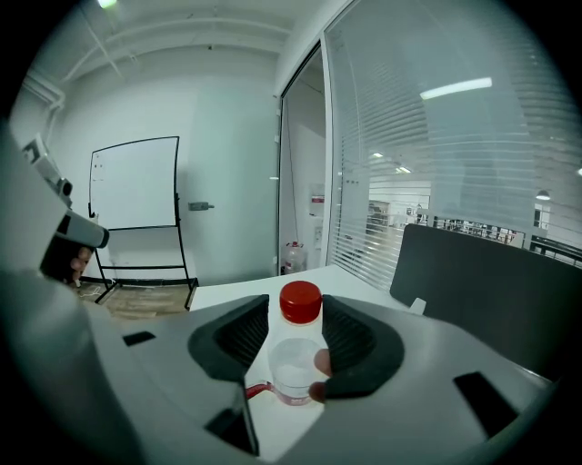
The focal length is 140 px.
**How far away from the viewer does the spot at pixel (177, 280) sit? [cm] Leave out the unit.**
129.7

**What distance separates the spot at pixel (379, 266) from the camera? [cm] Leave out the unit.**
44.5

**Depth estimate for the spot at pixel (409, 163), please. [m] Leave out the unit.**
0.339

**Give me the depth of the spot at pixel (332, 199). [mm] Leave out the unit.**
662

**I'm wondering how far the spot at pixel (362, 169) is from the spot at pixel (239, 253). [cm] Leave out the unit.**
131.6

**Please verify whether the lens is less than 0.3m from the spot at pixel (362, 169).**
no

